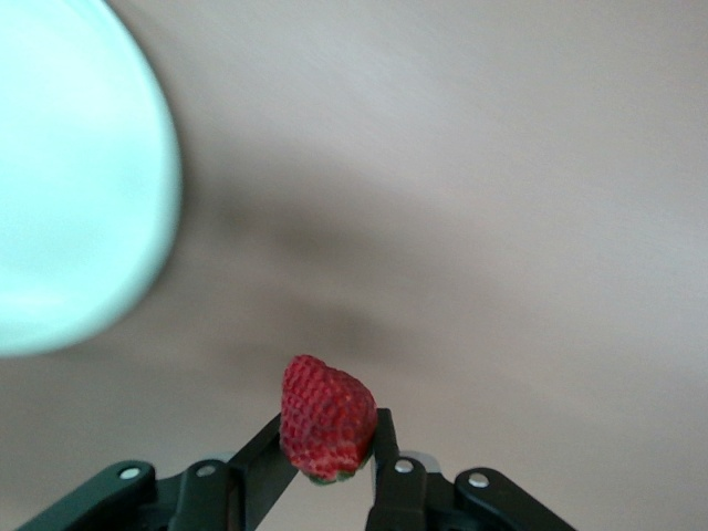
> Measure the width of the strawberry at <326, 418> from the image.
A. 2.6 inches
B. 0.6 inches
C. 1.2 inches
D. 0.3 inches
C.
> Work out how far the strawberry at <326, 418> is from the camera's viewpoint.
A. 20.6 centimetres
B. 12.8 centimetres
B.
